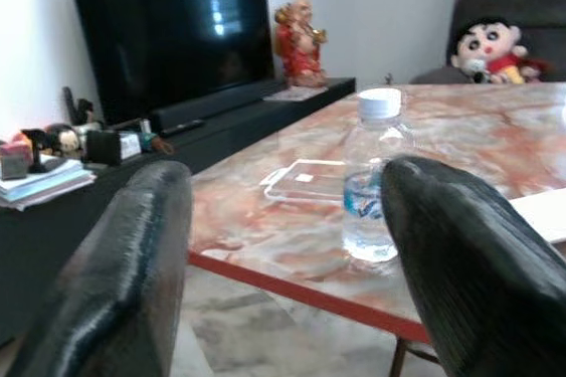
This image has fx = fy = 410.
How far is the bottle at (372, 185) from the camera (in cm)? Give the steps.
Actual span ≈ 13.8 cm
Edges: (361, 260), (388, 88)
Span in the image = √((388 − 361)² + (260 − 88)²) = 174 px
Distance = focal length × actual span ÷ span in the image = 410 × 13.8 ÷ 174 = 32.5 cm
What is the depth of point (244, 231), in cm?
45.0
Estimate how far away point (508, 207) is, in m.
0.067
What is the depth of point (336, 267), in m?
0.367
